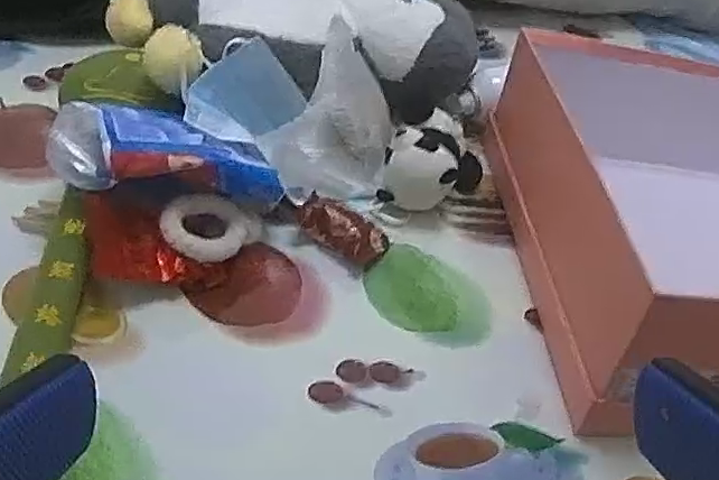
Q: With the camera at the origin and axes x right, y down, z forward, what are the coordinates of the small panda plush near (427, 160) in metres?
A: (0.044, -0.007, 0.627)
